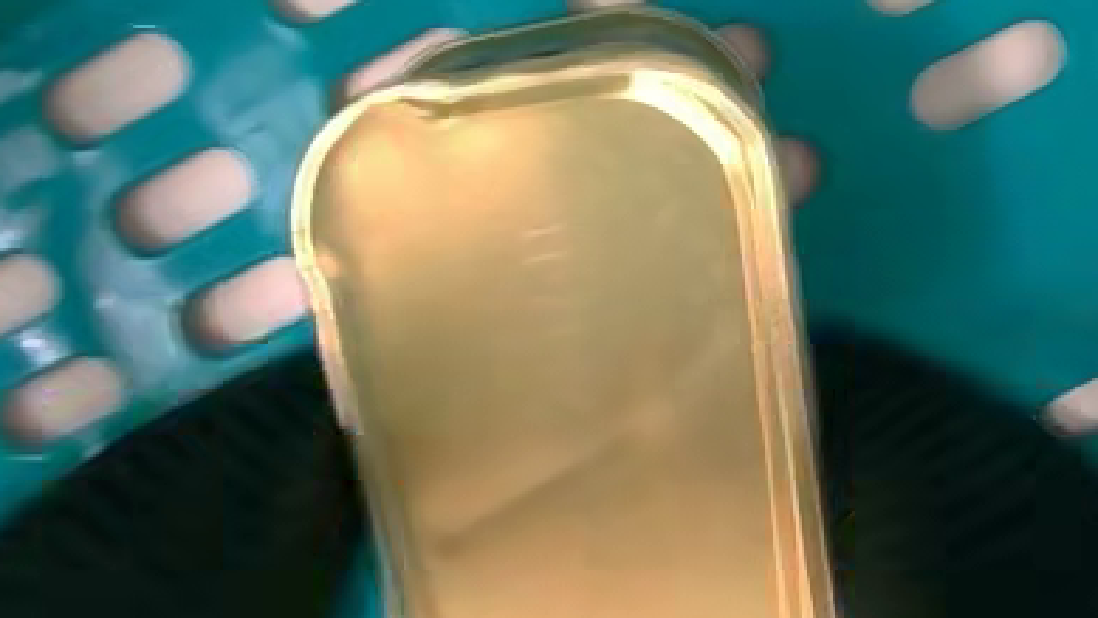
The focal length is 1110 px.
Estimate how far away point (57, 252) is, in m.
0.163
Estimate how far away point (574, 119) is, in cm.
10.4
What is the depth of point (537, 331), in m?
0.109
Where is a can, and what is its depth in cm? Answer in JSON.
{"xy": [540, 229], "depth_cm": 10.7}
